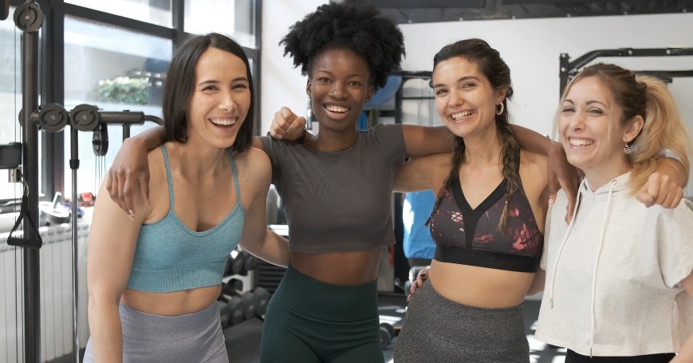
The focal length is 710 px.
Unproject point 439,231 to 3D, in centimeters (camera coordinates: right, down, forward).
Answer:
(25, 14, 192)

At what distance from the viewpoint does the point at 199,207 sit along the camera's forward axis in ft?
5.70

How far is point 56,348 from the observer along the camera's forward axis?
13.3ft

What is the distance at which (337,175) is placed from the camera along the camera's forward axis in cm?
215

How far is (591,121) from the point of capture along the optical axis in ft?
5.18

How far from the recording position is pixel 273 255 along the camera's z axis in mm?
2208

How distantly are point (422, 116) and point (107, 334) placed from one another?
5.45 metres

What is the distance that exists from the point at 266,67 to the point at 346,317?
4850 millimetres

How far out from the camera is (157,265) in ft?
5.39

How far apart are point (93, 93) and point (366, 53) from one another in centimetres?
302

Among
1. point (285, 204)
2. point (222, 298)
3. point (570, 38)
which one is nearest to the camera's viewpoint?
point (285, 204)

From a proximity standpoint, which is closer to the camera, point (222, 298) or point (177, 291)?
point (177, 291)

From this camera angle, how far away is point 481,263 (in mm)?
1847

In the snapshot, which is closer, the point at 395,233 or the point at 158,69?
the point at 158,69

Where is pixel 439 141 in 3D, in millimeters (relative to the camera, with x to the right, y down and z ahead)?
(289, -123, 2184)

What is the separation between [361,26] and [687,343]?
4.48 feet

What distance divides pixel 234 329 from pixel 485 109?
386cm

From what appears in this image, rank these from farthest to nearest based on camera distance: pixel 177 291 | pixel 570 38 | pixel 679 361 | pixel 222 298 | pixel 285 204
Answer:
pixel 570 38 → pixel 222 298 → pixel 285 204 → pixel 177 291 → pixel 679 361

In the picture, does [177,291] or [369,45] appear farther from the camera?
[369,45]

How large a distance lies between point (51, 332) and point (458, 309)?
2965mm

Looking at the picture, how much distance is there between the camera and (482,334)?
1.80 metres

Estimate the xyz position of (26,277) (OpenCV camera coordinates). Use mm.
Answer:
(-993, 297, 2202)

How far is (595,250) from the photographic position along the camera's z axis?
5.07 ft
